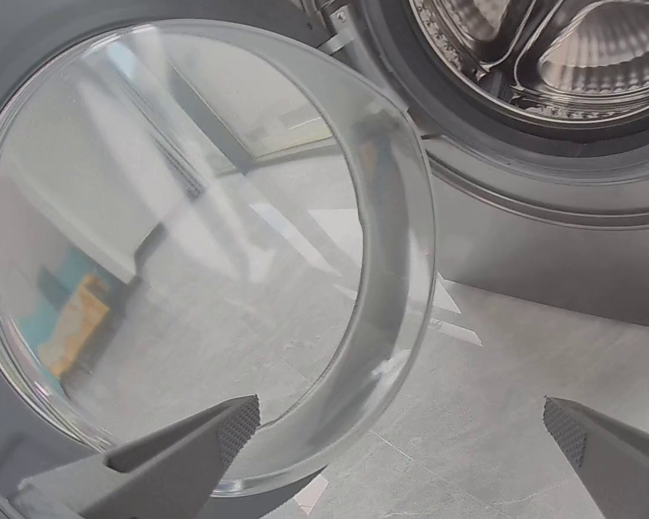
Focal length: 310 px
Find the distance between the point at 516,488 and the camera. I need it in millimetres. 311 mm
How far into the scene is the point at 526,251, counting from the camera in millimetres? 346 mm
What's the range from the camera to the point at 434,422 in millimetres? 454 mm
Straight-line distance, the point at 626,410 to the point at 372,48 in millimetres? 544 mm
